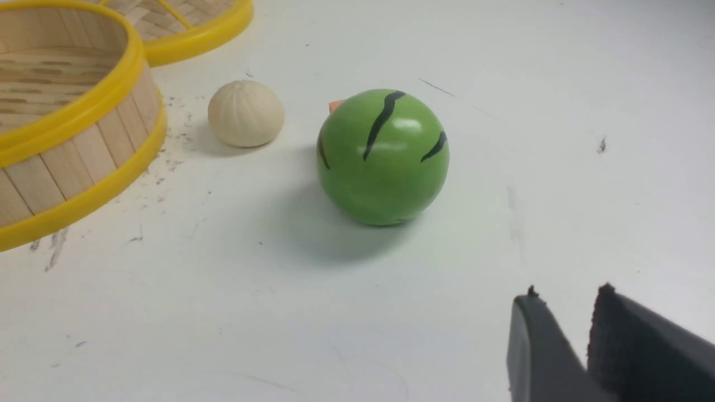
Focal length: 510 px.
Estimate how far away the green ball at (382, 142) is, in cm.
27.8
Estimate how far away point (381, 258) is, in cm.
28.6
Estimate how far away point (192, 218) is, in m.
0.316
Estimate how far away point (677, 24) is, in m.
0.482
